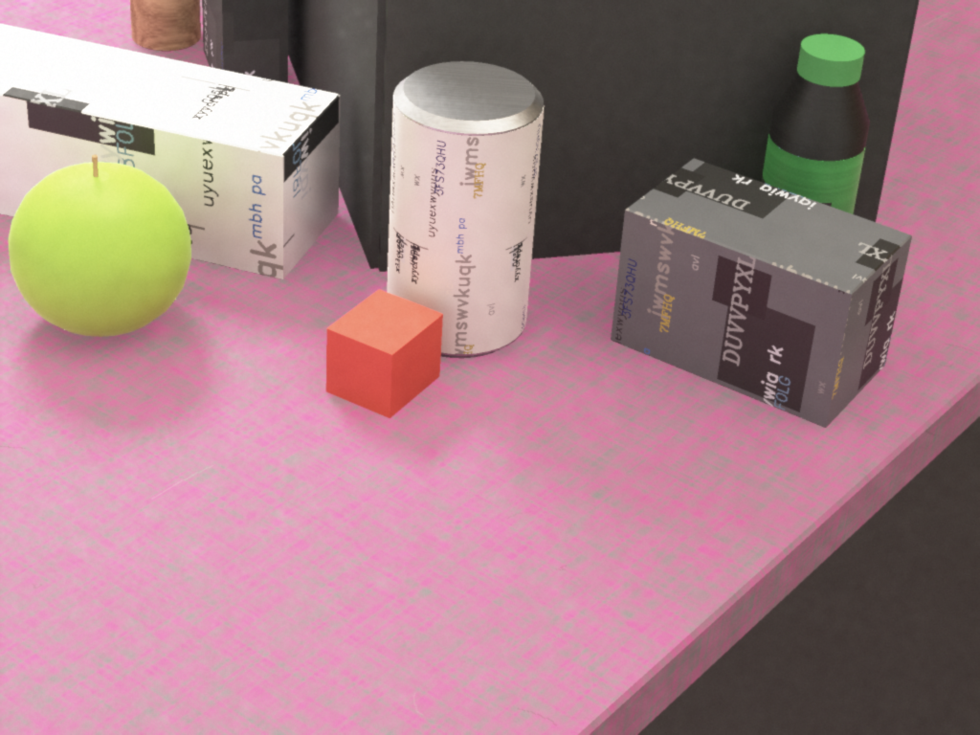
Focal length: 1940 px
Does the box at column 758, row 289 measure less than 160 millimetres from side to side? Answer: Yes.
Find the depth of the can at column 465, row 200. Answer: About 840 millimetres.
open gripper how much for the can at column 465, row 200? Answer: About 64 millimetres.
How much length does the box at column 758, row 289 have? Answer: About 132 millimetres.
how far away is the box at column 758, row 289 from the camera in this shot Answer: About 849 millimetres.
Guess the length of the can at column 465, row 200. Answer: About 134 millimetres.
